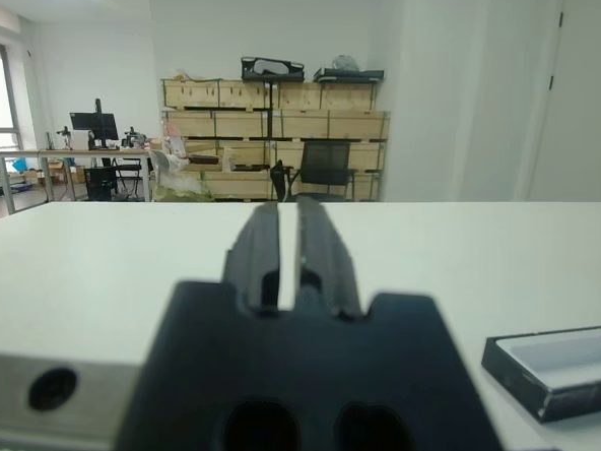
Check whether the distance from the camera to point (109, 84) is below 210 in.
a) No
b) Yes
b
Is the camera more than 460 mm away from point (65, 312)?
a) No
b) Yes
a
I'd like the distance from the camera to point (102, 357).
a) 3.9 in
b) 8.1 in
b
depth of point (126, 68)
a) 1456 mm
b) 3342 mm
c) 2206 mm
b
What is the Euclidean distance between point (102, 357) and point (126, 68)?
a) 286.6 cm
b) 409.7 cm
b
